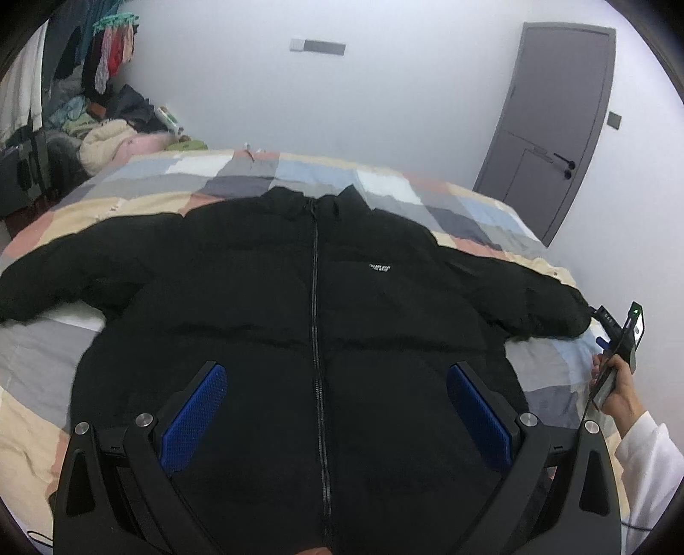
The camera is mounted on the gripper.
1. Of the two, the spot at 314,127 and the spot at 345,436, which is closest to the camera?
The spot at 345,436.
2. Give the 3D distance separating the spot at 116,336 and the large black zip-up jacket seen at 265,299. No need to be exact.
198 millimetres.
